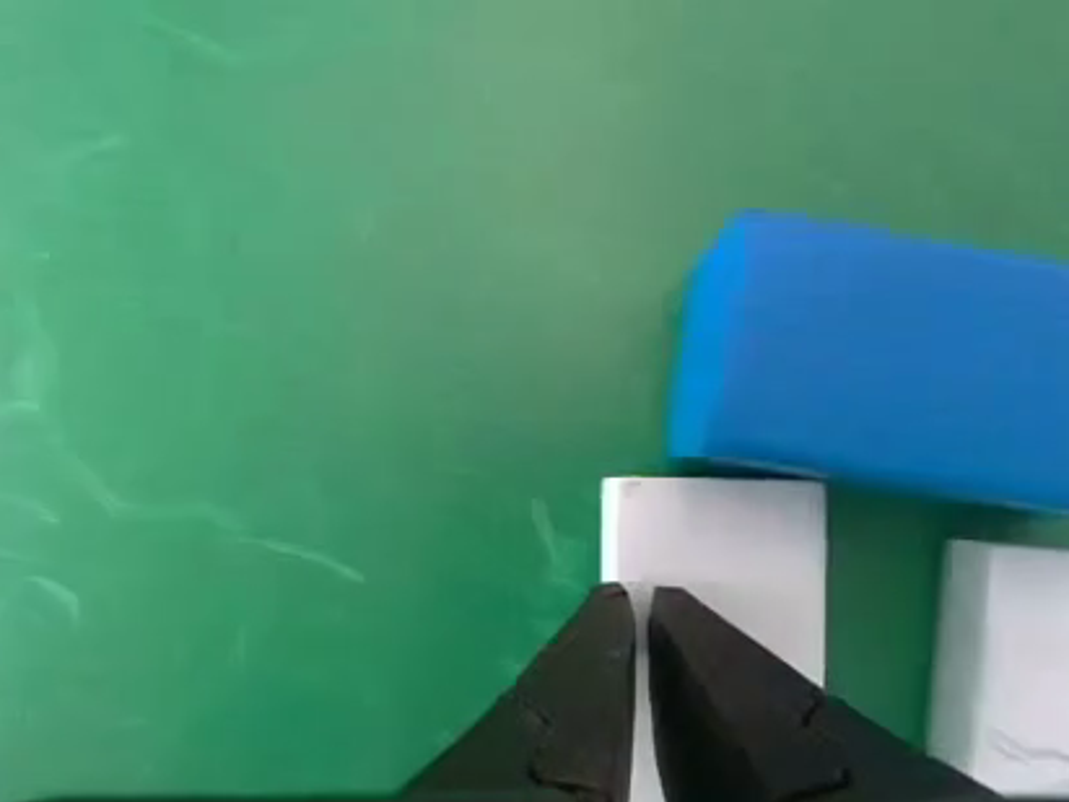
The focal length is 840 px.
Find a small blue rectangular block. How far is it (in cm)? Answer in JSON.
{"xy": [948, 372], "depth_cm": 9.1}
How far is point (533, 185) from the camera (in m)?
0.119
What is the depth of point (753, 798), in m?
0.064
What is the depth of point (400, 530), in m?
0.119
